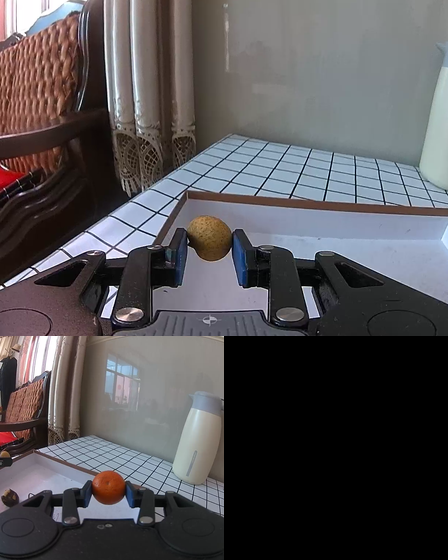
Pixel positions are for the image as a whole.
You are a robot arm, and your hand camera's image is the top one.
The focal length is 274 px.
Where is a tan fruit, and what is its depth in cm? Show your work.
Pixel: (209, 237)
Endpoints: (191, 220), (226, 254)
Size in pixels = √((226 − 191)² + (254 − 220)²) = 49 px
True size ≈ 2.7 cm
Depth = focal length × true size / size in pixels = 274 × 2.7 / 49 = 15.1 cm
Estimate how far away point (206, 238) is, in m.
0.143
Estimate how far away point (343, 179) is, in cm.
42.1
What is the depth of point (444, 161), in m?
0.354
